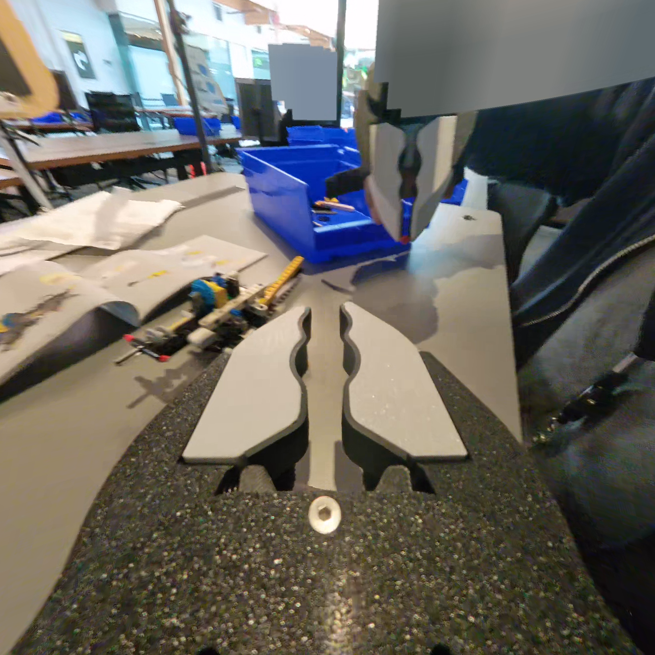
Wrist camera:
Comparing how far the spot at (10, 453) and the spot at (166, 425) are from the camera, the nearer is the spot at (166, 425).
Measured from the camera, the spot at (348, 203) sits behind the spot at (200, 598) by 0.535 m.
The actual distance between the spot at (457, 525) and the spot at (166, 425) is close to 0.068 m.
